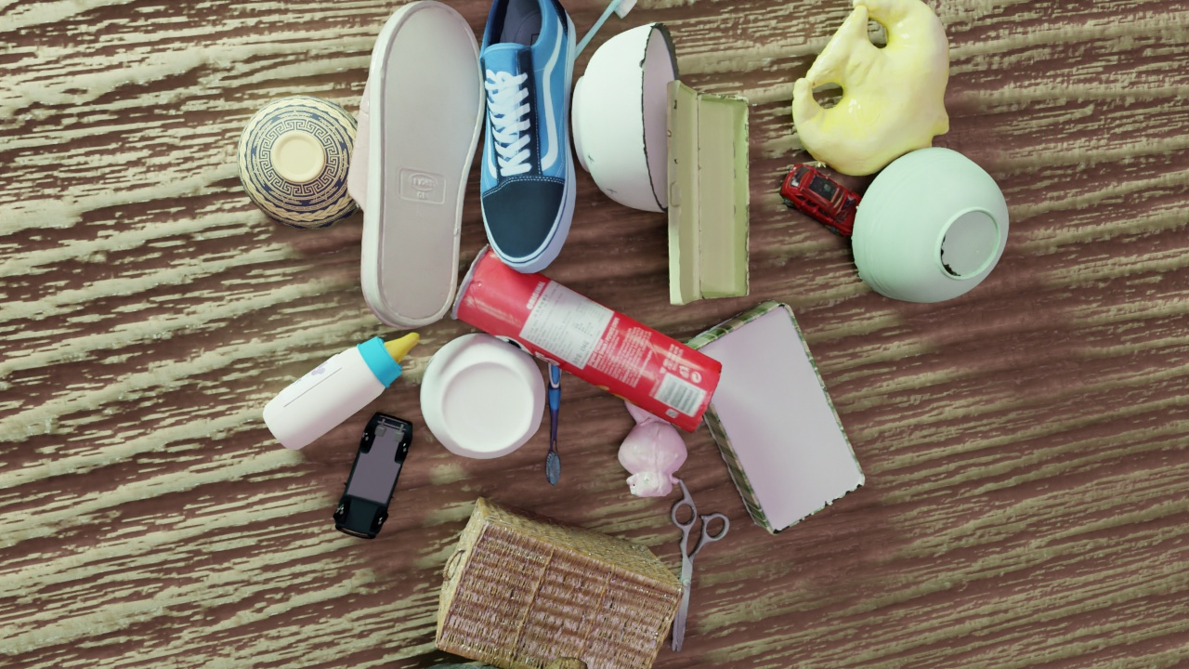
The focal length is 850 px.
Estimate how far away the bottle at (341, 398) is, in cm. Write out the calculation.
Edges: (271, 433), (418, 335)
Real size ≈ 15.4 cm
Size in the image = √((418 - 271)² + (433 - 335)²) = 177 px
Depth = focal length × real size / size in the image = 850 × 15.4 / 177 = 74.0 cm
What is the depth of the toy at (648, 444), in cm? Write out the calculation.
Edges: (641, 408), (642, 497)
Real size ≈ 8.4 cm
Size in the image = √((642 - 641)² + (497 - 408)²) = 89 px
Depth = focal length × real size / size in the image = 850 × 8.4 / 89 = 80.2 cm
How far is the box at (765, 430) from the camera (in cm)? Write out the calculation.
Edges: (728, 319), (813, 512)
Real size ≈ 20.2 cm
Size in the image = √((813 - 728)² + (512 - 319)²) = 211 px
Depth = focal length × real size / size in the image = 850 × 20.2 / 211 = 81.4 cm
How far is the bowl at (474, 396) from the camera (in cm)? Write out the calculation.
Edges: (419, 396), (545, 396)
Real size ≈ 11.2 cm
Size in the image = 545 - 419 = 126 px
Depth = focal length × real size / size in the image = 850 × 11.2 / 126 = 75.6 cm
